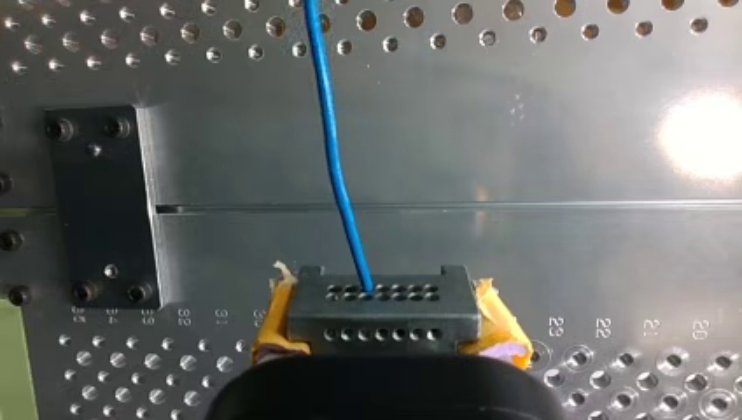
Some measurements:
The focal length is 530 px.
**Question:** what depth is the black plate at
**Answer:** 257 millimetres

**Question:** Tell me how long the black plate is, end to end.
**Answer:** 98 millimetres

